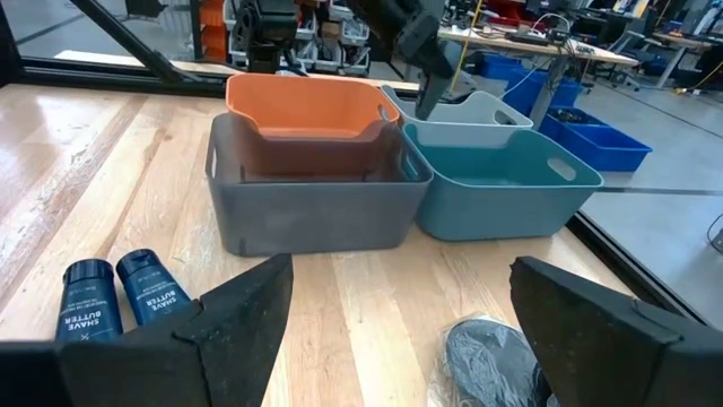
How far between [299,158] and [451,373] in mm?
275

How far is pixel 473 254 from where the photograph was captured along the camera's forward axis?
1.233ft

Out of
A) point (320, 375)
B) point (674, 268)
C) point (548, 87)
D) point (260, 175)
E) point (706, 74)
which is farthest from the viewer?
point (706, 74)

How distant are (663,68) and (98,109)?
5.88 meters

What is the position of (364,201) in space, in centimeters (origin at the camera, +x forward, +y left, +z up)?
(31.3, 0.0, 0.3)

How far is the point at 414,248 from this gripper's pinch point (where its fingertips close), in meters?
0.26

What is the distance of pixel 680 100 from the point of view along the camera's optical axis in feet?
14.76

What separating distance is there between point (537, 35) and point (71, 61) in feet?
8.59

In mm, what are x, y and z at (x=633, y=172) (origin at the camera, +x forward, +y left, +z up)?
(2760, -2056, 249)

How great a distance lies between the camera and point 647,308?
7.0 centimetres

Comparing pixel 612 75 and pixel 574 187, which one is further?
pixel 612 75

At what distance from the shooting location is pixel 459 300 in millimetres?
322

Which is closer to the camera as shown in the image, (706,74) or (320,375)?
(320,375)

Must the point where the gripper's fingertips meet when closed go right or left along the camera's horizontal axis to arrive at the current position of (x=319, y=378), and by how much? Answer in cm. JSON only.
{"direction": "left", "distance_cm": 4.1}

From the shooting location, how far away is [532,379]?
252 mm

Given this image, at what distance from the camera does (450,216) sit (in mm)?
358

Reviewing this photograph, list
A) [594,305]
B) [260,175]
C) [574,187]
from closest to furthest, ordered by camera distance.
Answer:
[594,305]
[574,187]
[260,175]

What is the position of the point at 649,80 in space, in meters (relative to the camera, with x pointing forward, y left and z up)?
(4.599, -3.630, 1.581)

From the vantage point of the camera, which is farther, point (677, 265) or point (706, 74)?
point (706, 74)

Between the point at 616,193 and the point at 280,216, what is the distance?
2.75 metres

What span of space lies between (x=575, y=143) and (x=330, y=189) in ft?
9.67

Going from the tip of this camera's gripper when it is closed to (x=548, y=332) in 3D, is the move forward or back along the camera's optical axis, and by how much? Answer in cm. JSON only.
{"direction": "back", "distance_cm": 2.3}

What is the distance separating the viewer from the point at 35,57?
0.57 metres

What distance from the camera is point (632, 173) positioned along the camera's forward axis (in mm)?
2737

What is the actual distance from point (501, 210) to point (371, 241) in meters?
0.13

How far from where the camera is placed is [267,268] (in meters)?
0.09

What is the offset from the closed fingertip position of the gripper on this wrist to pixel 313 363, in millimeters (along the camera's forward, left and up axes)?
(143, 45, -91)
